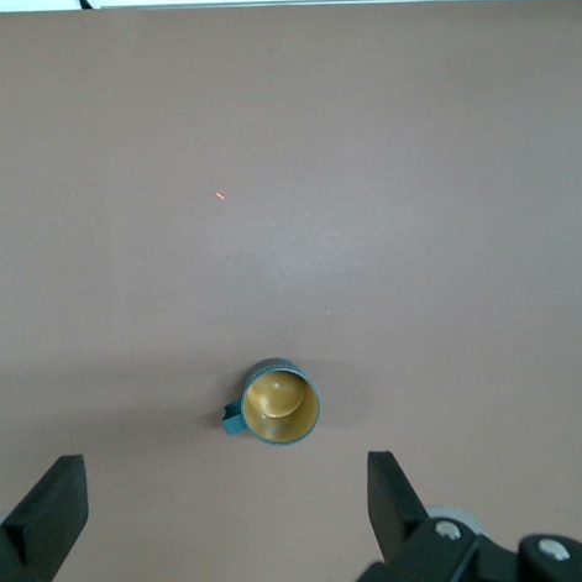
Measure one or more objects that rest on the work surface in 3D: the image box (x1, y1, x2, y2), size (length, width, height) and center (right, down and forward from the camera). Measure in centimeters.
- blue mug: [222, 358, 321, 445], [9.6, 9.0, 8.2], [-1.6, 12.5, 54.5] cm

